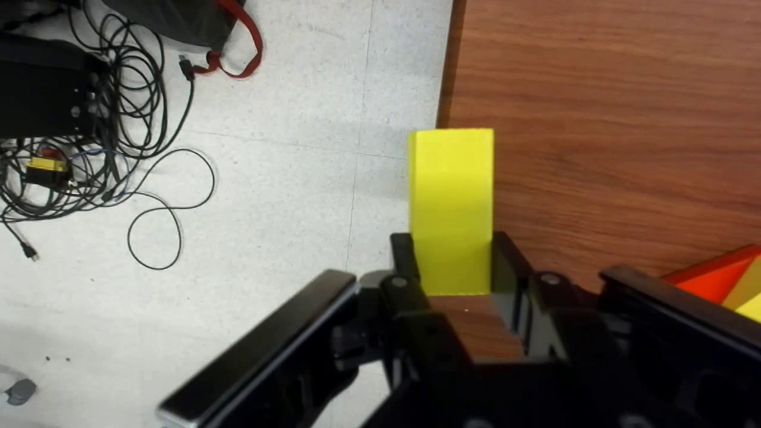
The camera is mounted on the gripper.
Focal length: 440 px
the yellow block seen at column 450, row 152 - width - 30 millimetres
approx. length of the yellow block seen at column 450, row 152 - 61 millimetres
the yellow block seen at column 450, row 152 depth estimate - 155 millimetres
